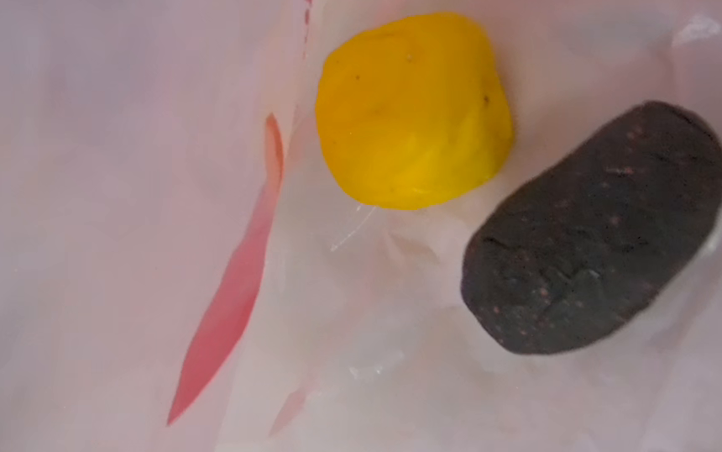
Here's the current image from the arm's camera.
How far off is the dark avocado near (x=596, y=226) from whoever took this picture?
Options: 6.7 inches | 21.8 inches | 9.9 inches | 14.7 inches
6.7 inches

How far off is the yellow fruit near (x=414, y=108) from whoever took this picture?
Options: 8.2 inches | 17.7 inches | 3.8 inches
8.2 inches

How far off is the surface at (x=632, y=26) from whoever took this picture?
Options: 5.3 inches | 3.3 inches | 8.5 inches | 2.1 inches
8.5 inches

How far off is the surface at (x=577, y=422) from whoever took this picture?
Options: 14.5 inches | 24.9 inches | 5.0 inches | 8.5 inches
8.5 inches

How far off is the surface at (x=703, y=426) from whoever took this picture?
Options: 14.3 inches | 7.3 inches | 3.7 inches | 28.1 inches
7.3 inches

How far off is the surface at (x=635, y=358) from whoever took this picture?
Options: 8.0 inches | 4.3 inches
8.0 inches

